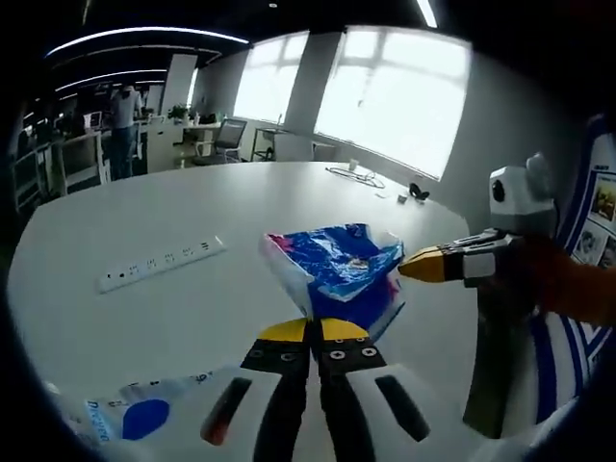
1. whether point [408, 151] is farther from the viewer than point [255, 153]
Write 1 for yes and 0 for no.
0
2. camera to point [468, 216] distance pls
Around 1.60 m.
3. Camera distance of point [320, 123]?
It's about 2.49 m away.
4. Which is nearer to us in this shot, point [295, 361] or point [182, 372]?
Point [295, 361] is closer to the camera.
5. Point [242, 94]: less than 7 m from camera? Write 1 for yes and 0 for no.
1
6. Determine the distance from point [468, 216] to point [182, 372].
Straight line: 2.25 m.
7. I'd like to know the distance between point [242, 94] and point [408, 151].
roughly 3.48 m
8. Taking depth into account, what's the distance between point [255, 153] and point [295, 361]?
3.12 m
